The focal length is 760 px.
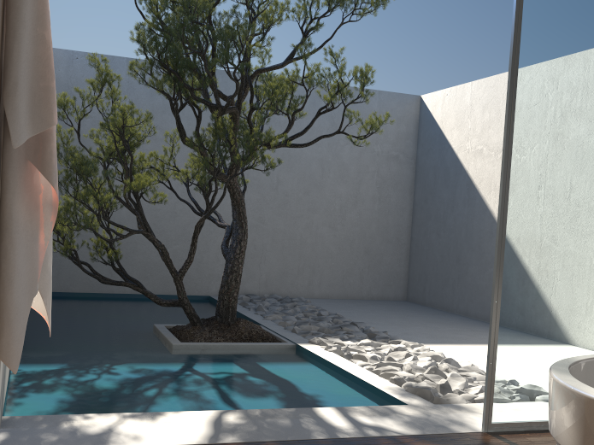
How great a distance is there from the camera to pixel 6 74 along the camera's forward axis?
2.08m

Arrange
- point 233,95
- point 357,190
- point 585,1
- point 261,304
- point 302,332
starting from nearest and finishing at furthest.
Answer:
point 585,1
point 233,95
point 302,332
point 261,304
point 357,190

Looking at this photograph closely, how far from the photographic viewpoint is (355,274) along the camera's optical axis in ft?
32.5

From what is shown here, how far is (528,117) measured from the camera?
3799 millimetres

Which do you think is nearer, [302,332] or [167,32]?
[167,32]

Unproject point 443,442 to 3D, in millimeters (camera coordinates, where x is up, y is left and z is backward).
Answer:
(-1041, -693, -3531)

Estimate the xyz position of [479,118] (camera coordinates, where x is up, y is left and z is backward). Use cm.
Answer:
(120, -211, -872)

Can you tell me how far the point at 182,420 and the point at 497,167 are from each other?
222 inches

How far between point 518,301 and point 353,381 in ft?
5.11

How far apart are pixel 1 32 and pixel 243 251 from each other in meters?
4.32

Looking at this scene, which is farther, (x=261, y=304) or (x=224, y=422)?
(x=261, y=304)

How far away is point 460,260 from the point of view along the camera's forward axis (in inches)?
351

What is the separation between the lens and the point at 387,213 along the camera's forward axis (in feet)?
32.9

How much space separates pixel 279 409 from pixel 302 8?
3.30 meters

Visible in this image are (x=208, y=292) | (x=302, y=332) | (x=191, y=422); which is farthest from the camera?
(x=208, y=292)

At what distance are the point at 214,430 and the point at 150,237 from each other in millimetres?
2574

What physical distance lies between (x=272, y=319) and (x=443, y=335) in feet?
5.47

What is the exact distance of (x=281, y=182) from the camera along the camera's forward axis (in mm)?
9532

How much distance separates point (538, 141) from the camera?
3.82 m

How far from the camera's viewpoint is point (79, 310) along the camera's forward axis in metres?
7.64

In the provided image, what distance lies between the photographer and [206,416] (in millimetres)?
3762

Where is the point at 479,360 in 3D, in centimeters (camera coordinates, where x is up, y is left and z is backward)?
(-108, -144, -586)

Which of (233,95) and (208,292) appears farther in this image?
(208,292)
